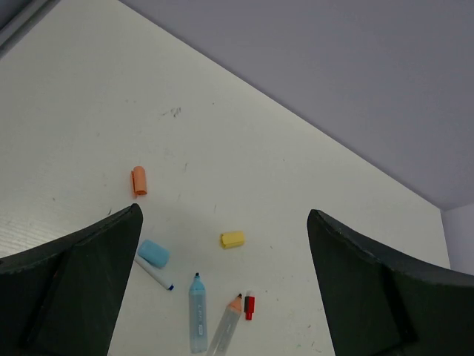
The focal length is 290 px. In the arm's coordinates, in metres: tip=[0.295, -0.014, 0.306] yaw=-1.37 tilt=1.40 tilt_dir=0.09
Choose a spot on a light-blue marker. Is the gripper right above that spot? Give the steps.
Light-blue marker: at (198, 322)
Spot straight below the gripper: (114, 283)
Error right in the picture ~ 0.121 m
Error up in the picture ~ -0.043 m
Picture right, in the arm's axes = (cos(yaw), sin(yaw)) = (cos(-1.37), sin(-1.37)) = (0.199, -0.980)
Picture up, in the arm's axes = (-sin(yaw), cos(yaw)) = (0.980, 0.199)
Move = error right * picture right + error up * picture up = 0.121 * (0.199, -0.980) + (-0.043) * (0.980, 0.199) = (-0.018, -0.127) m
Target = tip + move = (0.295, -0.014) + (-0.018, -0.127) = (0.277, -0.141) m
Length of the move = sqrt((-0.018)**2 + (-0.127)**2) = 0.128 m
Lined up (within 0.02 m)? 0.128 >= 0.02, so no
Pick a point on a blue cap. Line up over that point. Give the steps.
Blue cap: at (150, 251)
Spot straight below the gripper: (114, 283)
Error right in the picture ~ 0.035 m
Error up in the picture ~ 0.042 m
Picture right, in the arm's axes = (cos(yaw), sin(yaw)) = (cos(-1.37), sin(-1.37)) = (0.199, -0.980)
Picture up, in the arm's axes = (-sin(yaw), cos(yaw)) = (0.980, 0.199)
Move = error right * picture right + error up * picture up = 0.035 * (0.199, -0.980) + 0.042 * (0.980, 0.199) = (0.048, -0.026) m
Target = tip + move = (0.295, -0.014) + (0.048, -0.026) = (0.343, -0.040) m
Length of the move = sqrt(0.048**2 + (-0.026)**2) = 0.055 m
Lined up already (within 0.02 m)? 0.055 >= 0.02, so no
